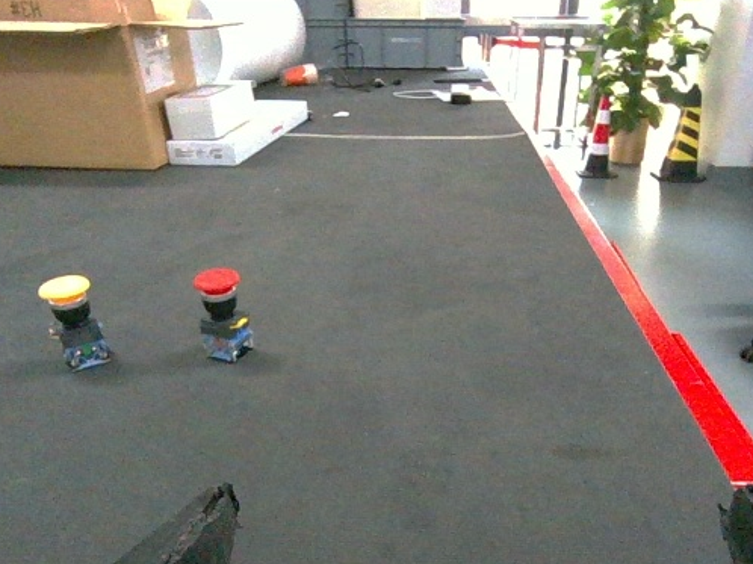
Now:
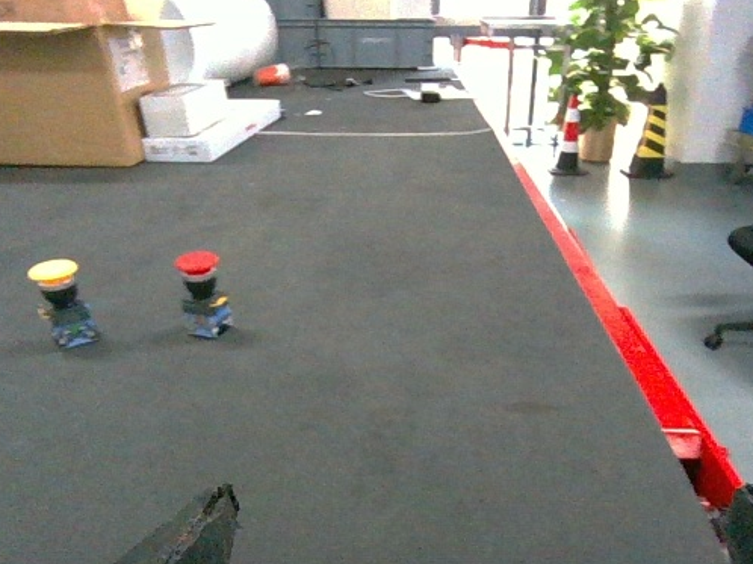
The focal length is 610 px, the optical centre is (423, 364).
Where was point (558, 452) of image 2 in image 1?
[613, 507]
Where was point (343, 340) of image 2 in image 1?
[373, 366]
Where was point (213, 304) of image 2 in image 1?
[233, 326]
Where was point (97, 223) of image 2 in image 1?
[118, 229]
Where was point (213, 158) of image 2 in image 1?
[239, 161]
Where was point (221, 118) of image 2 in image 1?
[247, 120]
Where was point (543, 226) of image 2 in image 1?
[585, 239]
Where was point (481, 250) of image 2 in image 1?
[518, 265]
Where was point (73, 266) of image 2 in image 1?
[85, 284]
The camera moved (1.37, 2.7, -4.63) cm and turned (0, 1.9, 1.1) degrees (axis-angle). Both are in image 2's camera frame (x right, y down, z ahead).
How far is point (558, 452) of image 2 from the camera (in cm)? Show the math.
Match in image 1: (613, 507)
Lens distortion: small
Without the rotation = (613, 507) rotated by (0, -1.9, -1.1) degrees = (594, 502)
Disparity in y = 502 − 452 = 50 px
Pixels from centre = 502 − 364 = 138 px
Depth = (focal length × move down − pixels from centre × move ahead) / disparity = (610 × 2.7 − 138 × (-4.63)) / 50 = (1647 − (-638.94)) / 50 = 2285.94 / 50 = 45.7 cm
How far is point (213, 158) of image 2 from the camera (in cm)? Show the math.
Match in image 1: (239, 161)
Lens distortion: small
Without the rotation = (239, 161) rotated by (0, -1.9, -1.1) degrees = (213, 163)
Disparity in y = 163 − 158 = 5 px, too small to triangulate
Depth by eye ≈ 124.9 cm
